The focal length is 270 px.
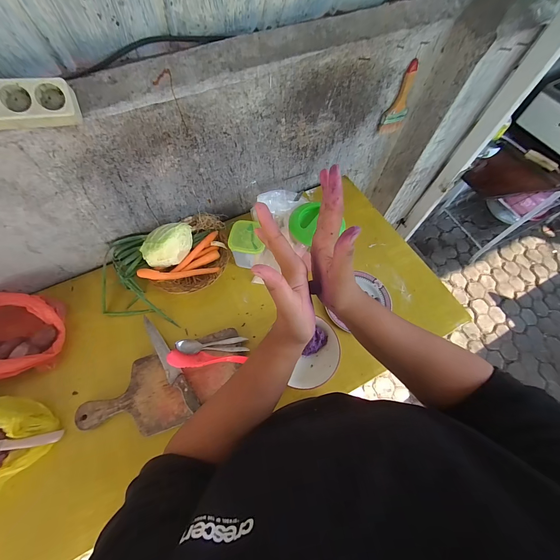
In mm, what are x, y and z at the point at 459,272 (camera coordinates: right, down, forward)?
(1179, -51, 1784)

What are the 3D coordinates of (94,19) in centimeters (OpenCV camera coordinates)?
(-30.2, -42.5, 44.2)

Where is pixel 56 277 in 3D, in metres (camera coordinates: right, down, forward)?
(-0.606, -0.008, 0.736)

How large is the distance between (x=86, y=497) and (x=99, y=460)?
7.6cm

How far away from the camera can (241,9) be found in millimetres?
529

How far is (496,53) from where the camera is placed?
2.256 feet

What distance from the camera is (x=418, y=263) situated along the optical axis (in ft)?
2.641

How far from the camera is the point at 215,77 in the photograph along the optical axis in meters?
0.532

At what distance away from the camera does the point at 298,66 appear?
0.591 metres

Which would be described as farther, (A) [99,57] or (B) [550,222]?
(B) [550,222]

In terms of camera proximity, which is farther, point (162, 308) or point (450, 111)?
point (450, 111)

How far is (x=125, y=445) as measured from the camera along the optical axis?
611 mm

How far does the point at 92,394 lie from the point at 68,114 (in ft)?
1.864

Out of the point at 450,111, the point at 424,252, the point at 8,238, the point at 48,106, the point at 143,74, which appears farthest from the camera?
the point at 424,252

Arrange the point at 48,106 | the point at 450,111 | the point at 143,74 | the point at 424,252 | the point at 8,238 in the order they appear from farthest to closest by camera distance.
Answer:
the point at 424,252
the point at 450,111
the point at 8,238
the point at 143,74
the point at 48,106

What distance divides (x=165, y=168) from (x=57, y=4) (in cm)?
28.1

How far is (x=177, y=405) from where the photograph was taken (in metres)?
0.598

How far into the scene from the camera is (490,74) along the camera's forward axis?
2.506 feet

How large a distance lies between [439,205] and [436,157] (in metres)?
0.867

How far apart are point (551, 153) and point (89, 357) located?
179.4 cm

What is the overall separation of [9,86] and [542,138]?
1.756 m

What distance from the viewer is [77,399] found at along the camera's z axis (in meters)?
0.611

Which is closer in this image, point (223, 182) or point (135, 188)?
point (135, 188)
